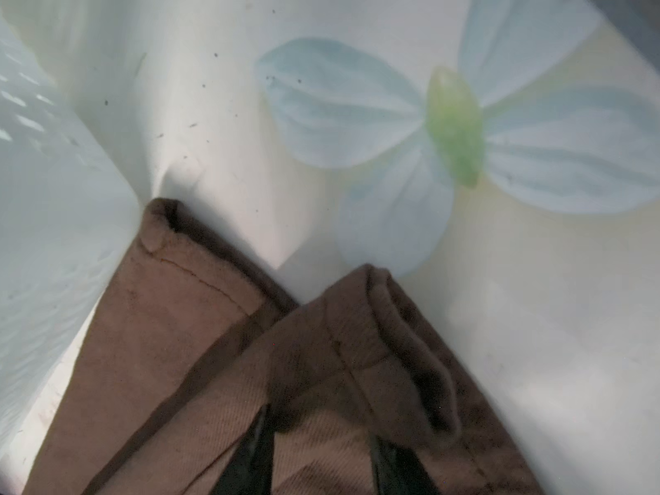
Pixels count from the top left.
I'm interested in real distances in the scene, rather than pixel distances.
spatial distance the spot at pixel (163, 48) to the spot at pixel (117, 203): 0.060 metres
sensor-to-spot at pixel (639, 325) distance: 0.077 metres
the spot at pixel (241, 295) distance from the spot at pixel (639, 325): 0.120 metres
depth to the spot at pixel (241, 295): 0.107 metres
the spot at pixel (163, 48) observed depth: 0.108 metres
